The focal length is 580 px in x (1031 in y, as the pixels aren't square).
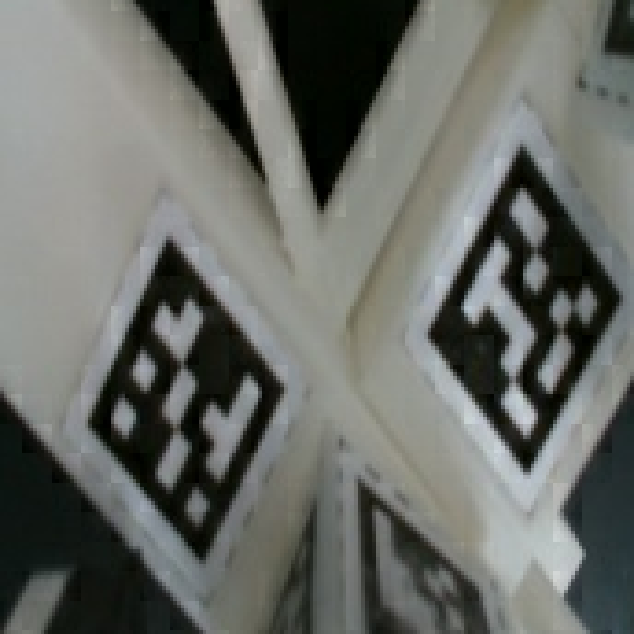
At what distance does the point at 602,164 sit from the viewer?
0.079m

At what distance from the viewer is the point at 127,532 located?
0.293ft

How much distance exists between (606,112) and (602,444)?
0.144 meters

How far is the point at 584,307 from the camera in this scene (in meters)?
0.083

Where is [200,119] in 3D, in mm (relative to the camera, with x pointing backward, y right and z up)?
(-100, -20, 19)

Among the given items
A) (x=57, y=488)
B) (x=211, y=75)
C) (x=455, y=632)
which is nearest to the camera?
(x=455, y=632)

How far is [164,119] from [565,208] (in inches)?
2.24

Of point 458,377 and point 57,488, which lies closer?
point 458,377

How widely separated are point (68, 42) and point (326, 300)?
41 millimetres

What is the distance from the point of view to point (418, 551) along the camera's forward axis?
78 millimetres

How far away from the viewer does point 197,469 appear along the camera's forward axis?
8.8cm

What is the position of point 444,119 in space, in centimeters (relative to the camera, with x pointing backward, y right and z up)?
(-8.7, 1.9, 1.7)

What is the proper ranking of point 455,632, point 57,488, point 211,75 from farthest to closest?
point 57,488 → point 211,75 → point 455,632

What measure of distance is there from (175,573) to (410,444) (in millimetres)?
37

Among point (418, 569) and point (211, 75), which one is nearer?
point (418, 569)

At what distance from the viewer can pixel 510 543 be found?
0.089 meters

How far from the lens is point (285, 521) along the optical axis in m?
0.089

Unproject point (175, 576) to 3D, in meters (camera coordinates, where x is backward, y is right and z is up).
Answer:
(-0.090, -0.021, -0.022)

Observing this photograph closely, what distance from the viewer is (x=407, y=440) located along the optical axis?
0.283 ft

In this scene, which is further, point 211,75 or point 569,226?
point 211,75

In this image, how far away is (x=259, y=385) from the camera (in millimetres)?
85

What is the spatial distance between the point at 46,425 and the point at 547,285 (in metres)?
0.073

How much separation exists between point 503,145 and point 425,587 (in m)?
0.035
